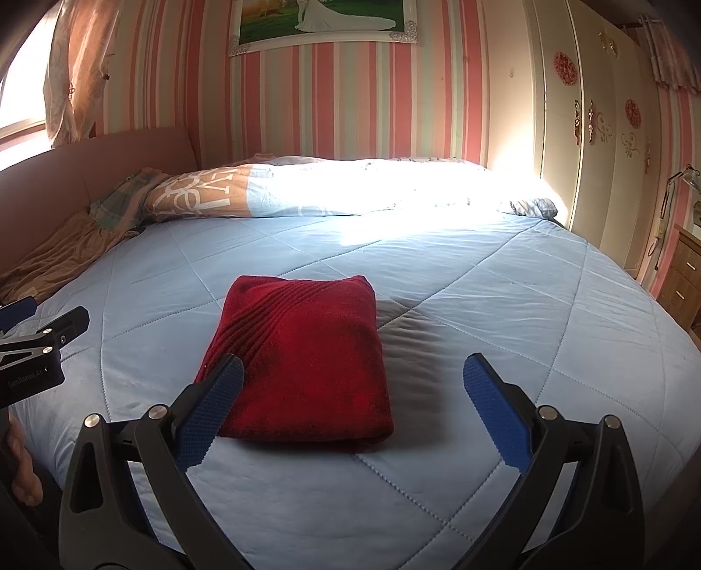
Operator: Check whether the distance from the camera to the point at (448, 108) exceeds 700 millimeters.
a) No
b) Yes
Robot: b
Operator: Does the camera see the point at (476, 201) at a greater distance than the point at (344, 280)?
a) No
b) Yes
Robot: b
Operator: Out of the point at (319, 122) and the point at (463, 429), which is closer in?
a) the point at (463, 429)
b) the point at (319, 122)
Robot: a
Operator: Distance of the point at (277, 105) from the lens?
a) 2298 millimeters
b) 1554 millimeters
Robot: b
